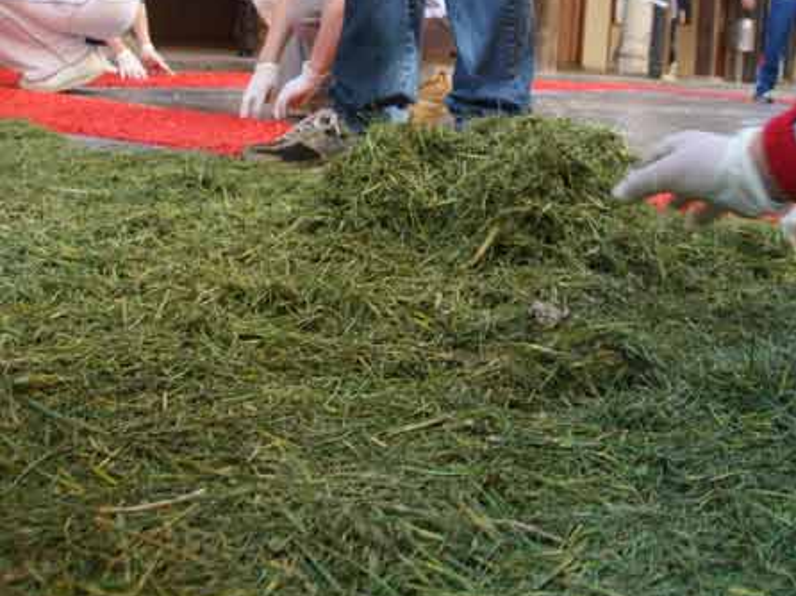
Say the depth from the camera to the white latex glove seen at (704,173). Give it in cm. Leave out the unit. 192
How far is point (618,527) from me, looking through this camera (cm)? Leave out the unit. 188
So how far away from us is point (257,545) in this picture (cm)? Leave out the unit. 182
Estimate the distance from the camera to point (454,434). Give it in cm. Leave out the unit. 202
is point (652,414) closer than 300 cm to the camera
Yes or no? Yes.
